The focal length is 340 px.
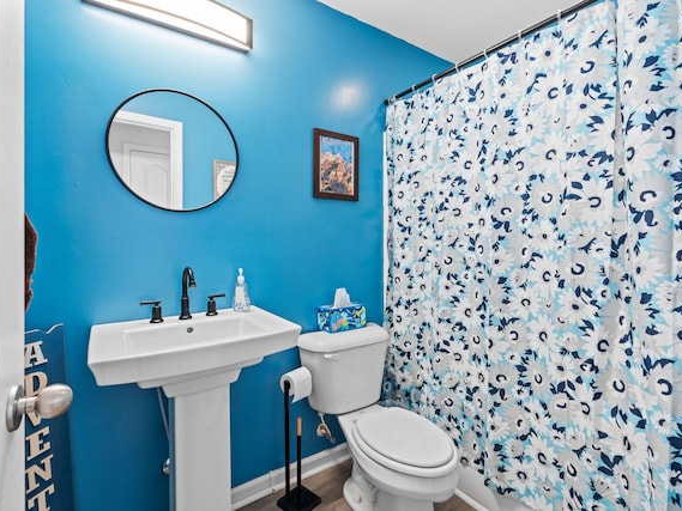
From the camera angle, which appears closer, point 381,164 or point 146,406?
point 146,406

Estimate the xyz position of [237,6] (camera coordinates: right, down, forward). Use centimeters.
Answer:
(-47, -113, 153)

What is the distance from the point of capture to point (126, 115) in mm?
1323

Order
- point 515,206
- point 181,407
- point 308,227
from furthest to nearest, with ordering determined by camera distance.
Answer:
1. point 308,227
2. point 515,206
3. point 181,407

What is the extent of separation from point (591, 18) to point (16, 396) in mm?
1791

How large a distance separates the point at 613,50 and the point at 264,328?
1553 millimetres

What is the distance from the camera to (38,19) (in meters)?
1.17

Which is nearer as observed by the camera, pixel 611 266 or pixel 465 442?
pixel 611 266

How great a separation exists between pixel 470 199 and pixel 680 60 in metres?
0.77

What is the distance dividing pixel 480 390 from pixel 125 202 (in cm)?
170

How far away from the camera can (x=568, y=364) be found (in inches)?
48.3

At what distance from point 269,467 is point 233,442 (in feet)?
0.82

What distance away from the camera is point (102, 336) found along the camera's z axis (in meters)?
1.17

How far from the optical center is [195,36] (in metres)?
1.45

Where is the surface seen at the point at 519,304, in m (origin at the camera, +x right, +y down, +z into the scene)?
(0.73, 0.20, 1.38)

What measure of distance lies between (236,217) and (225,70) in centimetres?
67

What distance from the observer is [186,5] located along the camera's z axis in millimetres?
1378

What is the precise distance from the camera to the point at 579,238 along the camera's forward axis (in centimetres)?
119

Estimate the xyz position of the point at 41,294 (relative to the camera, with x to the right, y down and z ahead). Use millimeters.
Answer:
(-1057, 139, 1187)

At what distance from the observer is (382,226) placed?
211cm

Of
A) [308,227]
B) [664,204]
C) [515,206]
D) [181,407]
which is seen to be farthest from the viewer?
[308,227]

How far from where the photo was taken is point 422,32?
2.00 meters

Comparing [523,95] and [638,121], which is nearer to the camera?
[638,121]
